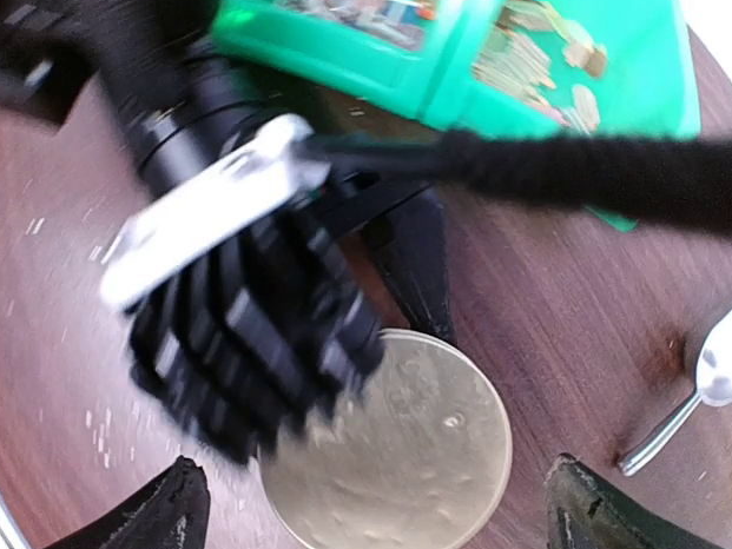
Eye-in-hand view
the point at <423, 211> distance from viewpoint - 12.6 cm.
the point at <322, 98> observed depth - 20.5 cm.
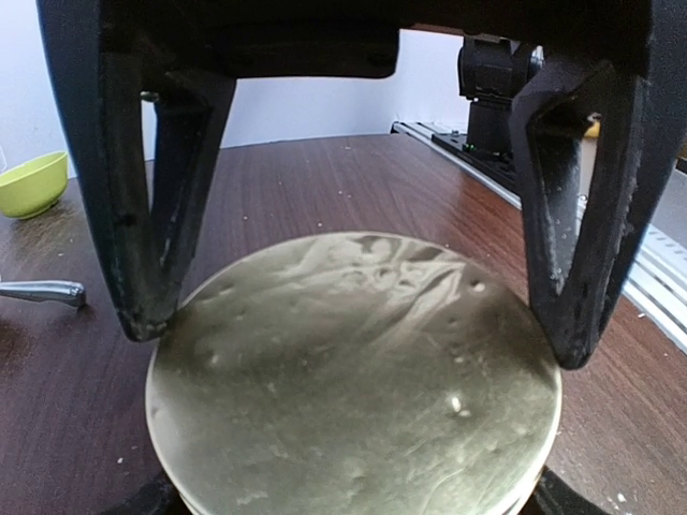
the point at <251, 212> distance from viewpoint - 27.5 cm.
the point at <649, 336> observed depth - 15.4 cm.
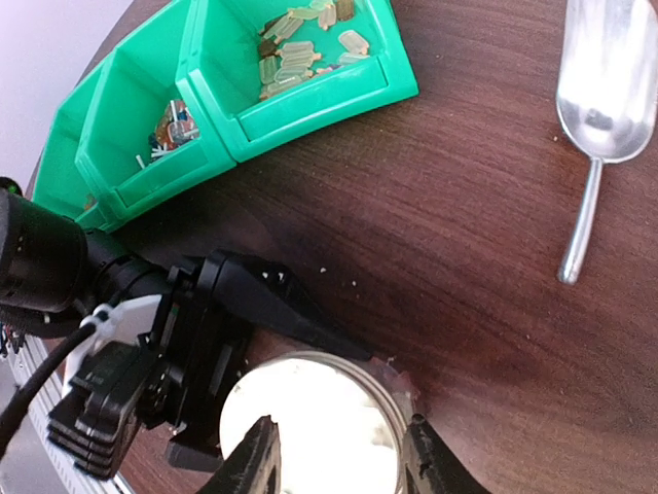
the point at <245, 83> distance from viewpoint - 22.8 cm.
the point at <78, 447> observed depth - 7.1 cm.
